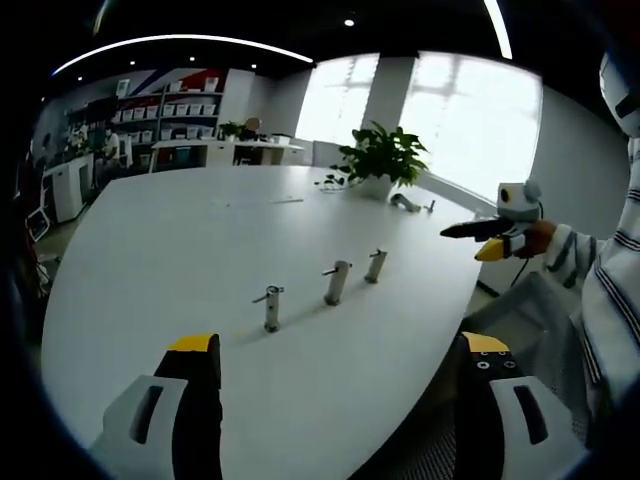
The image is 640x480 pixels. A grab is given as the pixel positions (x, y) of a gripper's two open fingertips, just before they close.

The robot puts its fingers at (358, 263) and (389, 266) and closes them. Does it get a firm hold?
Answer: Yes

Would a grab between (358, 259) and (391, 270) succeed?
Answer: Yes

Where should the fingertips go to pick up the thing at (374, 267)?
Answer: [[358, 261], [391, 269]]

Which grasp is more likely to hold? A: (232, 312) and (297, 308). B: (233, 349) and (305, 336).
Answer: A

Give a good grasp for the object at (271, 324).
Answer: [[256, 296], [283, 326]]

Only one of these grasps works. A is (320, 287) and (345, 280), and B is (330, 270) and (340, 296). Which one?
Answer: B

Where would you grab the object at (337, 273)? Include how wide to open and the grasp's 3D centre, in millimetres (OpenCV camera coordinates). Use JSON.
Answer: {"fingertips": [[315, 276], [359, 289]], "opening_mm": 63, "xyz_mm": [4, 53, 289]}

